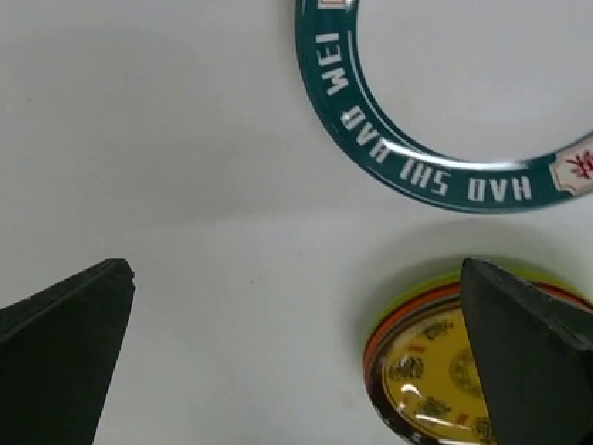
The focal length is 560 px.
Measure how far pixel (206, 94) and pixel (14, 441) are from each other. [m] No need to be exact. Answer: 0.21 m
How far from the camera would you say pixel (13, 206) is? [m] No need to be exact. Answer: 0.35 m
Pixel (14, 441) or pixel (78, 401): which one is farther away from the camera? Answer: pixel (78, 401)
